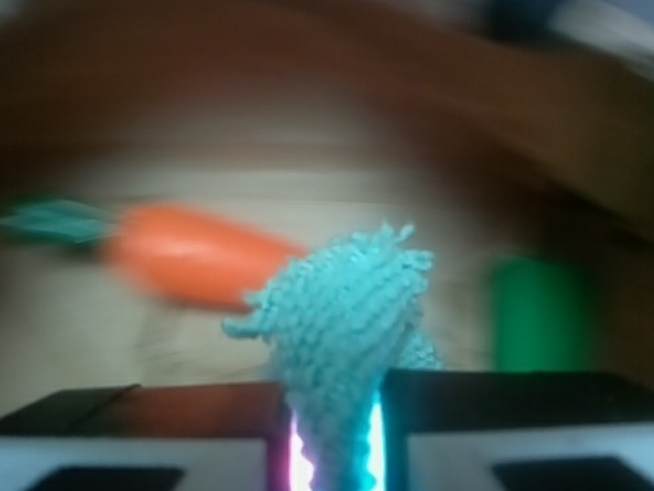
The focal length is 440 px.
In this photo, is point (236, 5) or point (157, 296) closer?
point (157, 296)

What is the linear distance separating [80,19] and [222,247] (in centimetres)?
13.1

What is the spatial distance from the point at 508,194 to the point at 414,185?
0.129ft

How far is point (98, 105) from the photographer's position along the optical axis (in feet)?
0.574

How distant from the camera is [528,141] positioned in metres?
0.186

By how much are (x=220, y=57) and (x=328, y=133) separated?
0.057 meters

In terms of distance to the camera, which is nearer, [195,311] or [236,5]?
[195,311]

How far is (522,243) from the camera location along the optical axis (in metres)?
0.173

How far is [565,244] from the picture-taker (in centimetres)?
17.3

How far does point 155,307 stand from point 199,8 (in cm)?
13.2

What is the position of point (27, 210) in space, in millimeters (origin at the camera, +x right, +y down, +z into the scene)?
(-115, -14, 161)

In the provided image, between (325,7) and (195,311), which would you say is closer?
(195,311)

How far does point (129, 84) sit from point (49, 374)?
0.119m

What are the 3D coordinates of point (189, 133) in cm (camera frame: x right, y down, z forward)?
(-5.5, -4.5, 17.5)

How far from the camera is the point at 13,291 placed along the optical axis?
0.512ft

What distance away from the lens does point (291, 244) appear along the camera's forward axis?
165 mm

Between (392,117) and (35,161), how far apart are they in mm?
146

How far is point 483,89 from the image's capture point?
191mm

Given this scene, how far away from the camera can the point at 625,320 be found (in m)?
0.158

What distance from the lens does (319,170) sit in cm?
17.5

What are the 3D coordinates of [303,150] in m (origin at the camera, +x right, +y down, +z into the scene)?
(-0.010, -0.038, 0.177)
